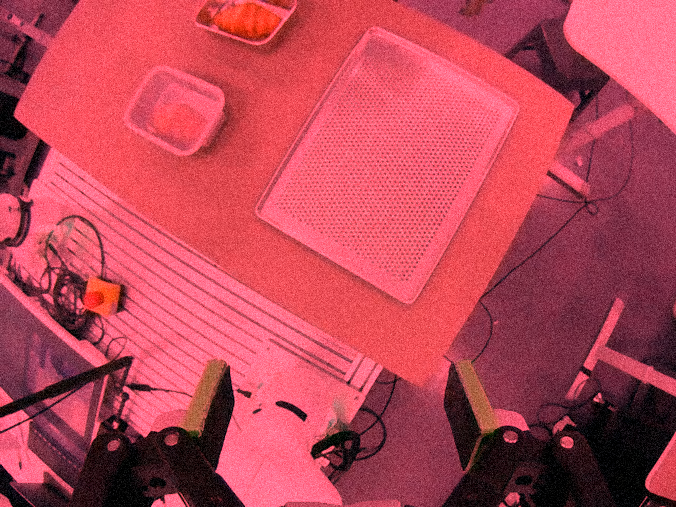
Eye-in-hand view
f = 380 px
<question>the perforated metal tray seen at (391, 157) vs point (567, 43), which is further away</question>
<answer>point (567, 43)</answer>
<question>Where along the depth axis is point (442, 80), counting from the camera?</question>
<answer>61.4 cm</answer>
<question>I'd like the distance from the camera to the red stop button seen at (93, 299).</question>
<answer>72.9 cm</answer>
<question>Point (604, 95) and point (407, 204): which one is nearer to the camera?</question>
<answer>point (407, 204)</answer>
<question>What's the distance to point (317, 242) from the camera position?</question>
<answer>63.6 cm</answer>
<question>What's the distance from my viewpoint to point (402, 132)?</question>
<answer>62.1 cm</answer>
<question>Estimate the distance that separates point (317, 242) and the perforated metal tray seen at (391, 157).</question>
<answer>18.8 cm</answer>
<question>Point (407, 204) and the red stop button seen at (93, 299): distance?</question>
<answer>68.7 cm</answer>
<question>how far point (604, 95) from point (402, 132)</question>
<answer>147.9 cm</answer>
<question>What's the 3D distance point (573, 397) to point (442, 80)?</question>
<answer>149.7 cm</answer>
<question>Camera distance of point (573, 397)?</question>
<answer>141.8 cm</answer>
